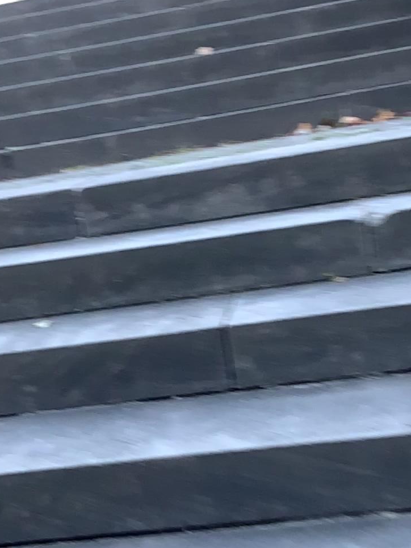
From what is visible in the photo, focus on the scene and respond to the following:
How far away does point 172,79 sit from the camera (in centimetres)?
451

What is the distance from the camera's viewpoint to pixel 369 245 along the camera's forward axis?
211 centimetres

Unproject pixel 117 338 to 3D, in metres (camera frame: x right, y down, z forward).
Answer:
(-0.19, 0.14, 1.93)

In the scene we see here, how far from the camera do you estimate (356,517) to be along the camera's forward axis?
1.56m

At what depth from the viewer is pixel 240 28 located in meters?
4.87

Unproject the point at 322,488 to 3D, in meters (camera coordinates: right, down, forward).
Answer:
(0.20, 0.37, 1.55)

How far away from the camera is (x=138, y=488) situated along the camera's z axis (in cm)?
160

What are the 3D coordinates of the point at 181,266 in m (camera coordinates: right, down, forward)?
(-0.06, -0.02, 2.20)

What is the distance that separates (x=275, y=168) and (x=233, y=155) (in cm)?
18

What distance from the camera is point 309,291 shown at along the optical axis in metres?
2.06

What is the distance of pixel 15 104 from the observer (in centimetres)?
471

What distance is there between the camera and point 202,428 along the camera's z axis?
5.65 ft

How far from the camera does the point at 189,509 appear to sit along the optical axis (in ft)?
5.22
